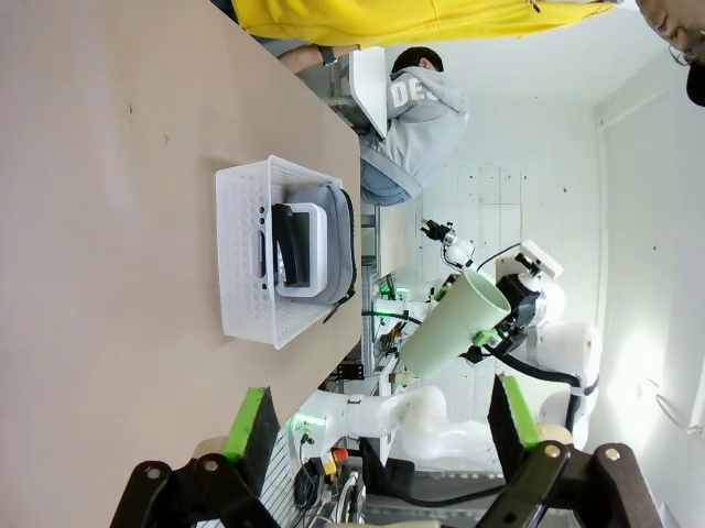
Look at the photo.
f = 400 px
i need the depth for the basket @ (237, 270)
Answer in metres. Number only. 0.43
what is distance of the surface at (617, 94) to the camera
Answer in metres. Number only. 2.52
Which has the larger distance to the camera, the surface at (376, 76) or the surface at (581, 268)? surface at (581, 268)
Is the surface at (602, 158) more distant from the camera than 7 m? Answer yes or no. no
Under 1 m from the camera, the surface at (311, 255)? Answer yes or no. yes
